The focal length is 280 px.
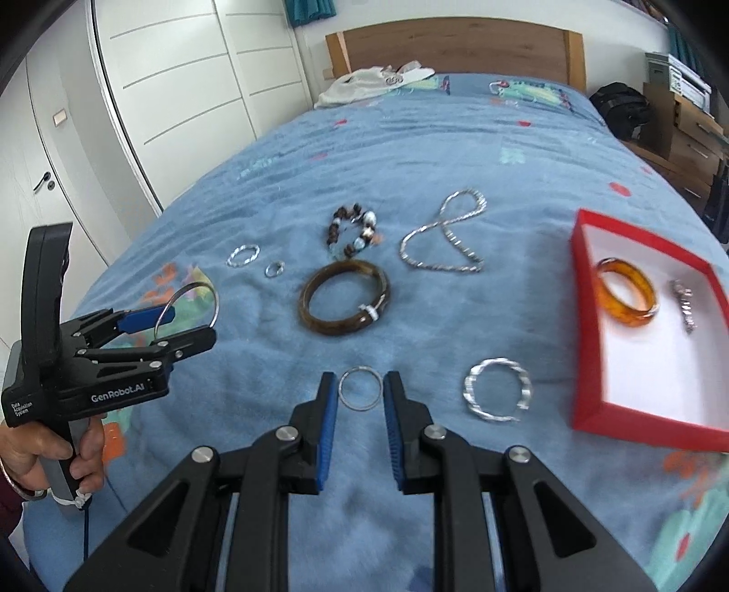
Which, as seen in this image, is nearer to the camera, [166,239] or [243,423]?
[243,423]

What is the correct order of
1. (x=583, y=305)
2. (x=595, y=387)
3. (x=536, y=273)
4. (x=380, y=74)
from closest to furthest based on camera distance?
(x=595, y=387) → (x=583, y=305) → (x=536, y=273) → (x=380, y=74)

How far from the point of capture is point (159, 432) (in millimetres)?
173

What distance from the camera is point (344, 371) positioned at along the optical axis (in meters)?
0.181

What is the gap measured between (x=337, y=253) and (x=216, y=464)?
22.1 cm

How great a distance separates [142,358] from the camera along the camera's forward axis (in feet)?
0.422

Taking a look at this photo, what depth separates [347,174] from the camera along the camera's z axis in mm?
387

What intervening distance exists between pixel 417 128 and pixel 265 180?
0.350 metres

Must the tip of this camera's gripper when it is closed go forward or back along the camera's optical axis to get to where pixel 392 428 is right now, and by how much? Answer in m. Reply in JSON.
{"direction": "back", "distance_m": 0.037}

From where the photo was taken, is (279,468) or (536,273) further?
(536,273)

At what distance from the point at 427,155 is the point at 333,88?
1228mm

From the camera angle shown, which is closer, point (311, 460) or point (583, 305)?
point (311, 460)

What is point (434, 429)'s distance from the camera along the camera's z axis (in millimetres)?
78

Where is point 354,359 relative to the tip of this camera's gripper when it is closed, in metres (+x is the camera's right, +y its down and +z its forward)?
(-0.005, -0.001, 0.056)

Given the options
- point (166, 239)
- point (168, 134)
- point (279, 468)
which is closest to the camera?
point (279, 468)

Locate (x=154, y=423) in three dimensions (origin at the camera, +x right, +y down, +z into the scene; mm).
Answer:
(-179, 101, 179)

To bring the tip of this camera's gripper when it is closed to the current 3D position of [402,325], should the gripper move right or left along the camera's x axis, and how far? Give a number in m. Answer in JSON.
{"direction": "right", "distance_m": 0.028}

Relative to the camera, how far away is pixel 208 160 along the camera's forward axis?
1050 millimetres

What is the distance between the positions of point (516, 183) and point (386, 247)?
0.698 ft

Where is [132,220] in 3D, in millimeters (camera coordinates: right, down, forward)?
(-1092, -417, 963)

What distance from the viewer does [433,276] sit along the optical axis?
213mm

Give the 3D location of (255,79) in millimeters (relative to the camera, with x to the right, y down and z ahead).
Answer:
(-594, -1289, 1113)

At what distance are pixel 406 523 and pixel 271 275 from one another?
0.778 ft

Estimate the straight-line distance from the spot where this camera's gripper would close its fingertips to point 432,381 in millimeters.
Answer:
53

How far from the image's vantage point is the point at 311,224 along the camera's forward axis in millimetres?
301

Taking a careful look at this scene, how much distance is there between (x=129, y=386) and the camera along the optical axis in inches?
4.22

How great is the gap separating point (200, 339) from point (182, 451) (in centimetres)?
9.1
